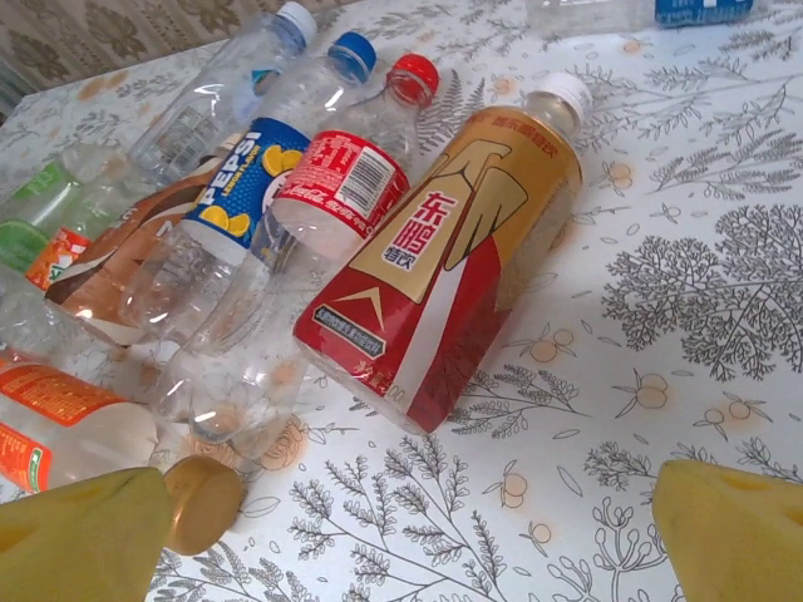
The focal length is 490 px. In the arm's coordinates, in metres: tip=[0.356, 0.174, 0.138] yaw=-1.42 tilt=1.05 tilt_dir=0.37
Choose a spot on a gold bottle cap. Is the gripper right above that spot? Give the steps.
Gold bottle cap: pixel (205, 488)
Spot straight below the gripper: (522, 548)
Error right in the image ≈ -0.127 m
Error up in the image ≈ 0.026 m
Image right, in the arm's axes = (cos(yaw), sin(yaw)) = (cos(-1.42), sin(-1.42)) = (0.150, -0.989)
Image up, in the arm's axes = (-sin(yaw), cos(yaw)) = (0.989, 0.150)
Move = error right · image right + error up · image up = -0.127 · (0.150, -0.989) + 0.026 · (0.989, 0.150) = (0.007, 0.130) m
Target = tip + move = (0.356, 0.174) + (0.007, 0.130) = (0.363, 0.304) m
Length of the move = √(0.007² + 0.130²) = 0.130 m
Lined up (within 0.02 m)? 0.130 ≥ 0.02, so no
